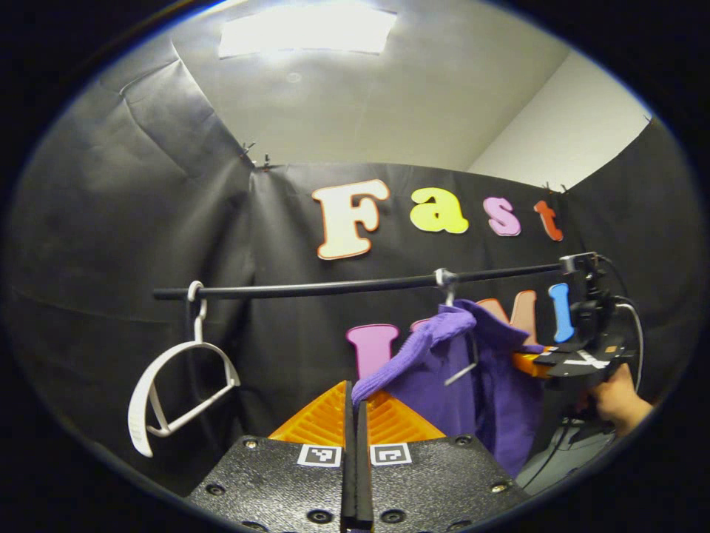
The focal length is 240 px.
How do the black rail at (355, 285) and point (237, 280) compare, which is closer to the camera? Reply in plain English.
Answer: The black rail at (355, 285) is closer to the camera.
How do point (394, 320) and point (450, 139) compare, which is closer to the camera? Reply in plain English.
Answer: Point (394, 320) is closer to the camera.
How do point (255, 123) and point (276, 293) compare, which is closer to the camera? Reply in plain English.
Answer: Point (276, 293) is closer to the camera.
How do point (529, 172) and point (191, 253) compare, which is closer to the camera? Reply in plain English.
Answer: Point (191, 253) is closer to the camera.
Any idea how far the black rail at (355, 285) is from point (237, 280), in cm? A rough figure will do. Reply in plain English.
Answer: Around 41 centimeters, point to point.
